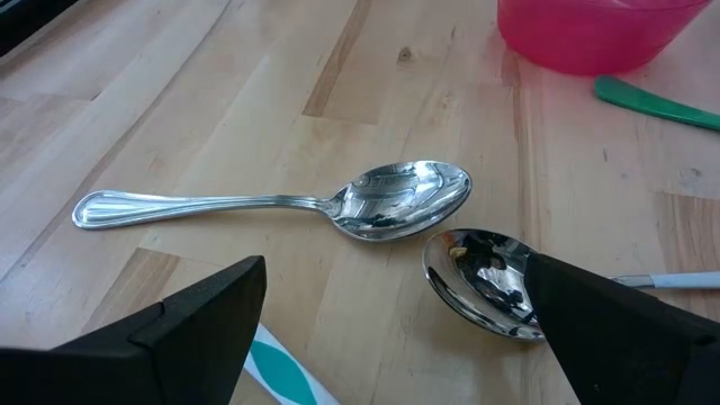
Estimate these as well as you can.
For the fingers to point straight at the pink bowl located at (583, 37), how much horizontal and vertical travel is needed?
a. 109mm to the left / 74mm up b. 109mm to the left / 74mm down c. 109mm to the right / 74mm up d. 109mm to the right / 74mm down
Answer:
c
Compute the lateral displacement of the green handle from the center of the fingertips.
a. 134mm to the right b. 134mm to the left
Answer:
a
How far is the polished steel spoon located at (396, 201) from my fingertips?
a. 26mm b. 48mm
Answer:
b
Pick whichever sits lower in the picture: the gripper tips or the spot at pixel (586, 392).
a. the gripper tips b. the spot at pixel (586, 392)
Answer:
b
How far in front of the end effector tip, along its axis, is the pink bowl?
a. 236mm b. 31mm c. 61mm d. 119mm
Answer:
d
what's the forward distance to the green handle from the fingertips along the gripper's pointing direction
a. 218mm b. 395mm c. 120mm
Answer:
c
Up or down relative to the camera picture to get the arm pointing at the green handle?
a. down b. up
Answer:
b
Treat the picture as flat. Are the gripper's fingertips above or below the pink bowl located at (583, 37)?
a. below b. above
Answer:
a
